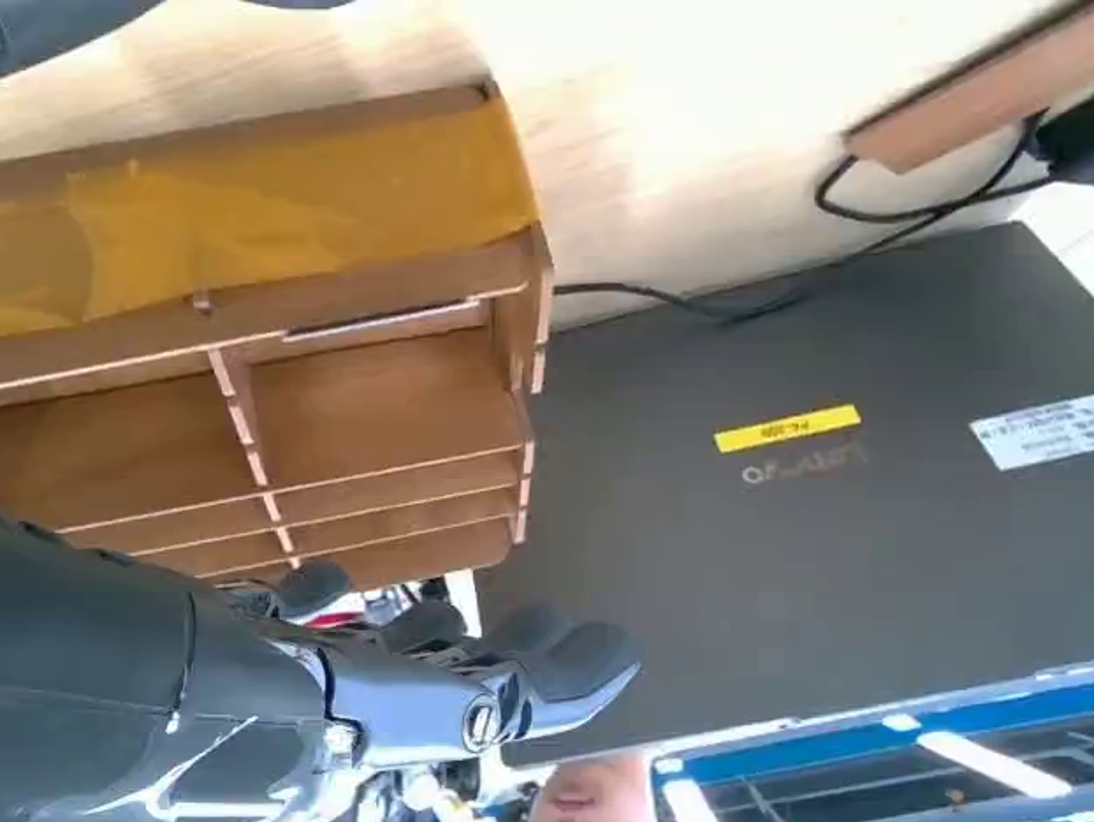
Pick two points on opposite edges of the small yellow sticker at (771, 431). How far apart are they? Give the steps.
True span: about 7.8 cm
Endpoints: (716, 444), (857, 413)
Apparent span = sqrt((857 - 716)^2 + (444 - 413)^2) = 144 px
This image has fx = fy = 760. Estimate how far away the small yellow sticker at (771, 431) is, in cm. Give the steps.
Depth = focal length * true span / apparent span = 760 * 7.8 / 144 = 41.2 cm
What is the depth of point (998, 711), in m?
5.158
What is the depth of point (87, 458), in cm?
30.2
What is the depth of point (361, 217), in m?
0.243
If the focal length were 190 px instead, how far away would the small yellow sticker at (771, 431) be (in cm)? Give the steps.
Depth = focal length * true span / apparent span = 190 * 7.8 / 144 = 10.3 cm
